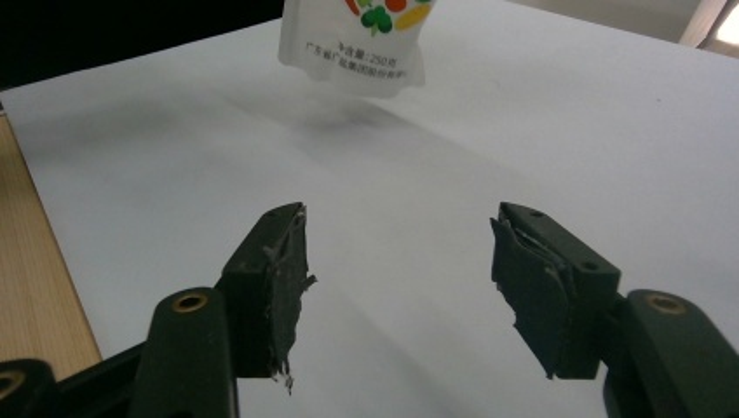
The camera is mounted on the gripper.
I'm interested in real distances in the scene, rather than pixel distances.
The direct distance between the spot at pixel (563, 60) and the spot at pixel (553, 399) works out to 30.3 cm.
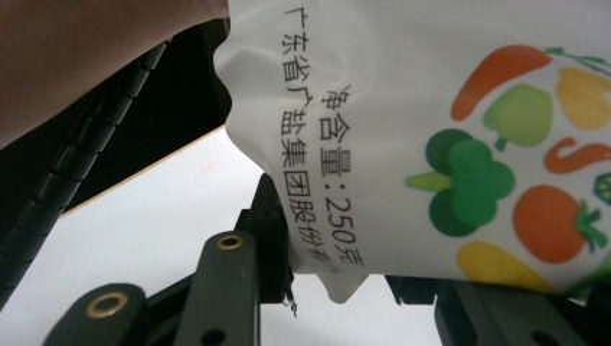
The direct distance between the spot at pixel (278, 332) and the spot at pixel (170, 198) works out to 22.3 cm.
